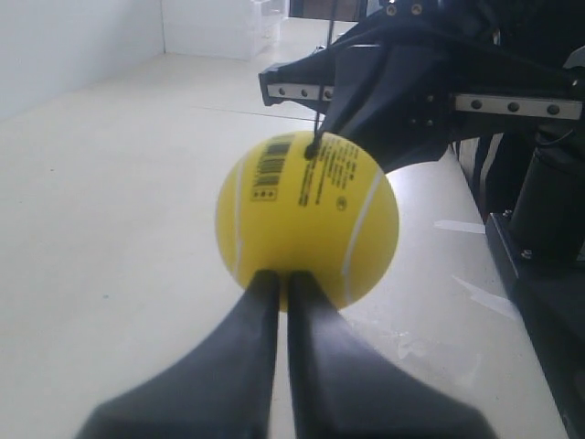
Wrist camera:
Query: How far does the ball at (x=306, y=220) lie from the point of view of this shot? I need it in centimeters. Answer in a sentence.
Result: Its depth is about 12.5 cm.
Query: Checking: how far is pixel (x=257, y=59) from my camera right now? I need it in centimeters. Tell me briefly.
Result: Around 112.7 cm.
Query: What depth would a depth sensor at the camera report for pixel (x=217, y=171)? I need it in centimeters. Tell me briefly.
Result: About 58.4 cm.
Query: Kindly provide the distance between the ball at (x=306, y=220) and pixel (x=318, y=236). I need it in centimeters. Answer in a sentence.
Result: They're about 0.5 cm apart.
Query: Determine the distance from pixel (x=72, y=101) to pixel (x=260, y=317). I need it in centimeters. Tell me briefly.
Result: Best guess: 84.3 cm.
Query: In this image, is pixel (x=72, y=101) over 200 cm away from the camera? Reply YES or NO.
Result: NO.
